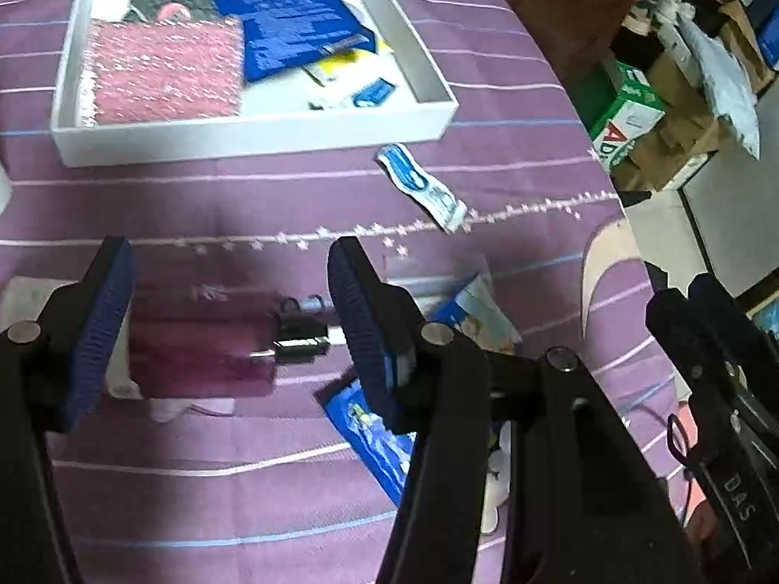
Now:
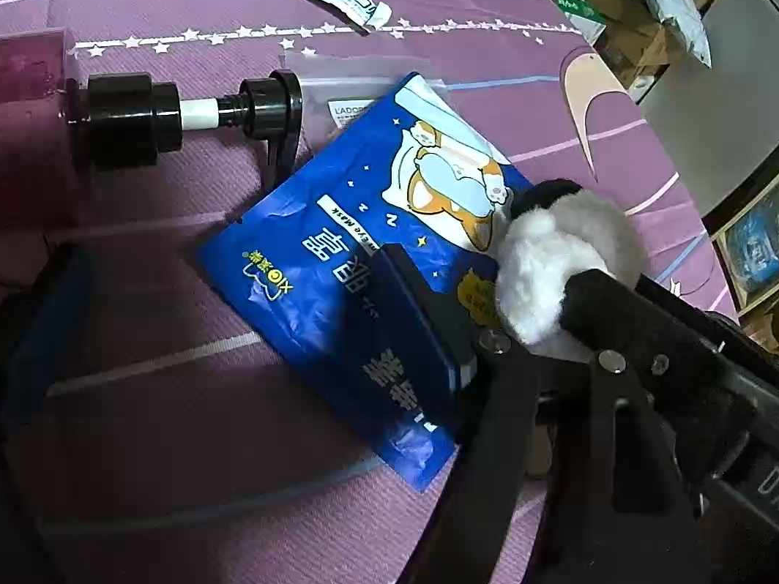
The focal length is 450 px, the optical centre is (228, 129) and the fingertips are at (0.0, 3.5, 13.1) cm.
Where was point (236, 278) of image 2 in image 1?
[343, 417]
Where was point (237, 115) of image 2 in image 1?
[358, 338]
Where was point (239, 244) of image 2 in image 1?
[348, 399]
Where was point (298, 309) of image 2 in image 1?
[373, 436]
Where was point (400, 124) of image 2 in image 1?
[455, 319]
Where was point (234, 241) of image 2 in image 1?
[345, 397]
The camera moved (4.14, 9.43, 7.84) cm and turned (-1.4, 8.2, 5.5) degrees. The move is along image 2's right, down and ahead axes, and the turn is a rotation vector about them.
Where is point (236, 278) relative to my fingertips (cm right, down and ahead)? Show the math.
Match in image 1: (343, 417)
Lens distortion: too large to triangulate
Estimated depth ≈ 11.9 cm
Right of the camera ≈ 0.2 cm
Down from the camera ≈ 4.1 cm
From the fingertips = (right, down, depth) − fingertips = (0.2, 4.1, 11.9) − (0.0, 3.5, 13.1) = (0.2, 0.6, -1.2) cm
Between the fingers? yes
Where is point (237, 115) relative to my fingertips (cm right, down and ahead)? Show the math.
Match in image 1: (358, 338)
Lens distortion: too large to triangulate
Estimated depth ≈ 12.8 cm
Right of the camera = (x − centre x) × depth / focal length = (237 − 228) × 12.8 / 450 = 0.3 cm
Down from the camera = (y − centre y) × depth / focal length = (115 − 129) × 12.8 / 450 = -0.4 cm
From the fingertips = (right, down, depth) − fingertips = (0.3, -0.4, 12.8) − (0.0, 3.5, 13.1) = (0.3, -3.9, -0.3) cm
Between the fingers? no
